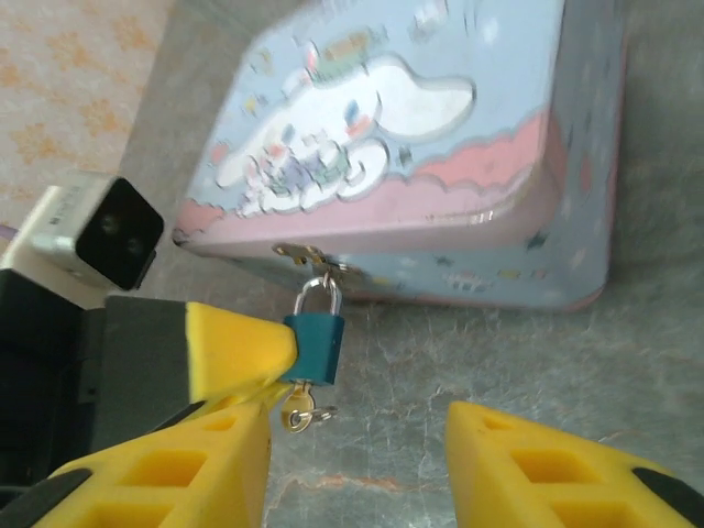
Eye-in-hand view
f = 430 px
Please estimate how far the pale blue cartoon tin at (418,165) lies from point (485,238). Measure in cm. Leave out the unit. 2.8
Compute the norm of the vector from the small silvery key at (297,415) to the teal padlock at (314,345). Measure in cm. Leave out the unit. 2.4
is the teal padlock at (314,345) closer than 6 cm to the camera No.
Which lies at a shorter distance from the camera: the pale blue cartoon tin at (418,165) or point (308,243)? pale blue cartoon tin at (418,165)
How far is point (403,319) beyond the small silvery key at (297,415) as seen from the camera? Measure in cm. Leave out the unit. 6.9
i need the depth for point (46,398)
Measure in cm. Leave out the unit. 14.0
